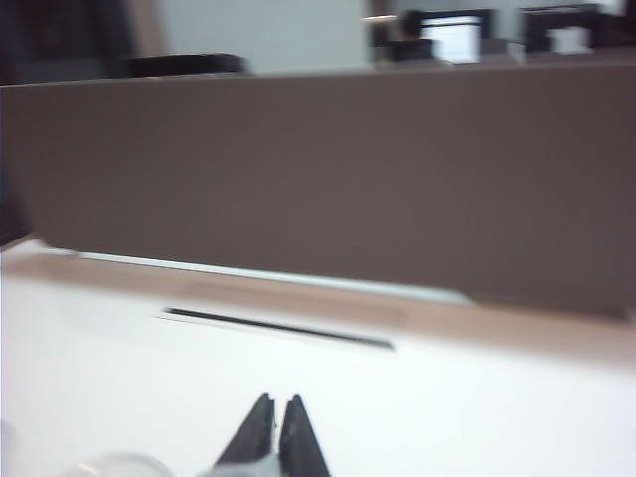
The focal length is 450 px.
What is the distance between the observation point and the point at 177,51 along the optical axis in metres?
2.288

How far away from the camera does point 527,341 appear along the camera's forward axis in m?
0.608

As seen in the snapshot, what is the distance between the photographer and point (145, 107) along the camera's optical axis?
2.415ft

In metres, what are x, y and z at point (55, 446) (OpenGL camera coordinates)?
(-0.290, -0.227, -0.489)

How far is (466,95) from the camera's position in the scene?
1.881 feet

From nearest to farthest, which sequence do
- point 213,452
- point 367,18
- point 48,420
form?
point 213,452, point 48,420, point 367,18

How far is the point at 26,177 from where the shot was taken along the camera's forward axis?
0.901 m

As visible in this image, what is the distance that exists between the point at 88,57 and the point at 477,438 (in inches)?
170.64

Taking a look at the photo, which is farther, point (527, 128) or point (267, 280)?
point (267, 280)

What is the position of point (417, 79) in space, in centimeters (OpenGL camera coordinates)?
(12.1, 20.2, -58.4)

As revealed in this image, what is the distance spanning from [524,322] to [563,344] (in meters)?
0.062

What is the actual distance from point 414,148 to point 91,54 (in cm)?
407.6

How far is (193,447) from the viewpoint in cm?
47.9

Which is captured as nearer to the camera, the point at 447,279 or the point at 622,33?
the point at 447,279

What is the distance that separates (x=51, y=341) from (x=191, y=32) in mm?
1977

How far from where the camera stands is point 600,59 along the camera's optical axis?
0.520 meters

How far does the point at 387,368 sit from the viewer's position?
22.68 inches

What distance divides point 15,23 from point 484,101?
412.5 cm

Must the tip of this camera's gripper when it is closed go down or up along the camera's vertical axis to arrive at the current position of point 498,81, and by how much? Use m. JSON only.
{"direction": "up", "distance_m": 0.227}

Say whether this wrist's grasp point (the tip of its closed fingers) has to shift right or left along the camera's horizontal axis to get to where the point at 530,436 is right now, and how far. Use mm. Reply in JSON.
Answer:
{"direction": "right", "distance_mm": 222}

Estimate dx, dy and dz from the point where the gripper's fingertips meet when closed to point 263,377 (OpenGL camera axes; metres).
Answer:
(-0.067, -0.140, -0.478)

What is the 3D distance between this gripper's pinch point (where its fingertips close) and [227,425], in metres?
0.454

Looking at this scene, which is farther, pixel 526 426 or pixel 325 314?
pixel 325 314

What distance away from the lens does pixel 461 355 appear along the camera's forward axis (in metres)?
0.590

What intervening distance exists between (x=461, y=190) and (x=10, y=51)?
4063mm

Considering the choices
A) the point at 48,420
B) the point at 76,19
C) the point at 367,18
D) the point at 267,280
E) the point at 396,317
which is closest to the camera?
the point at 48,420

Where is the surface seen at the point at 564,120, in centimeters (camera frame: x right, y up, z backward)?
(29.3, 14.1, -55.1)
